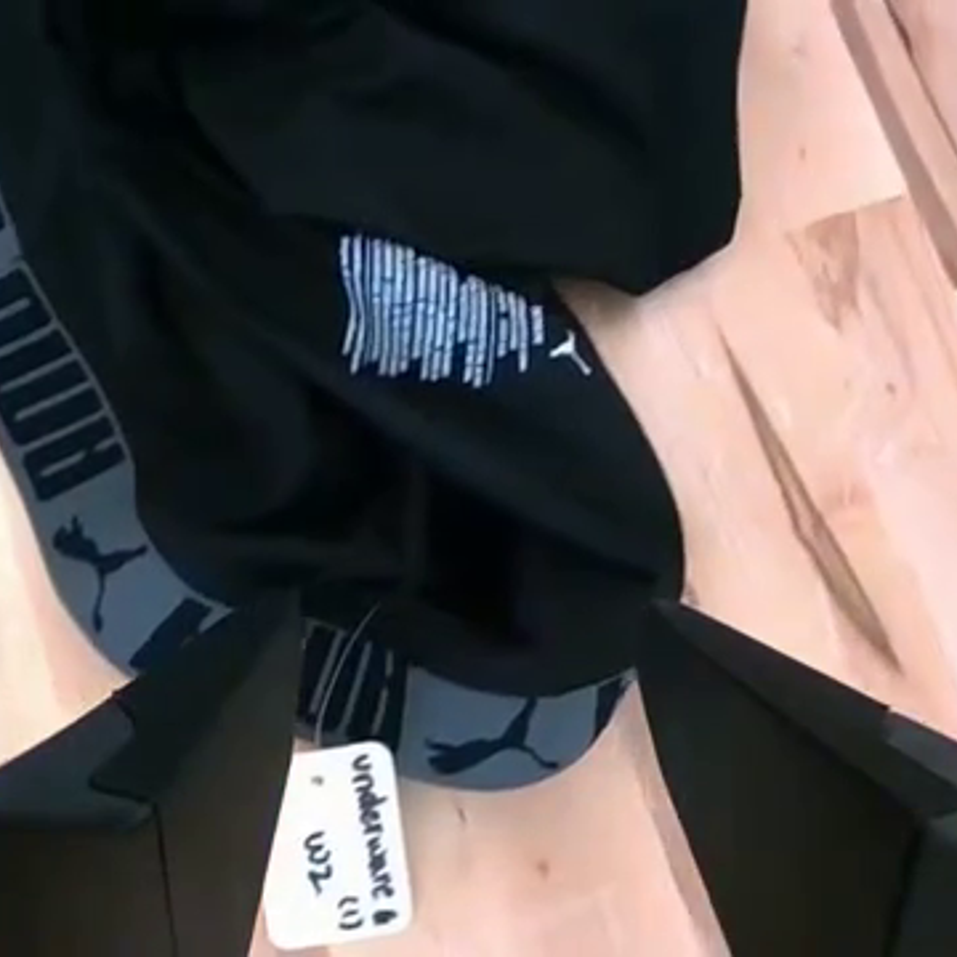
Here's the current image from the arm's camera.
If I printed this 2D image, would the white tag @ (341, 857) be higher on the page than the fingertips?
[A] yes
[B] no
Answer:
[B] no
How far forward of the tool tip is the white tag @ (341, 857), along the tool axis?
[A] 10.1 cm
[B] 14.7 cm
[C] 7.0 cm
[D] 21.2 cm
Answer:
[C] 7.0 cm
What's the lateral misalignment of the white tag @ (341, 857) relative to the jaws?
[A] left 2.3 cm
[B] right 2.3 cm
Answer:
[A] left 2.3 cm
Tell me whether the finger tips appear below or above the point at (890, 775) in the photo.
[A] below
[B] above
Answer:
[B] above
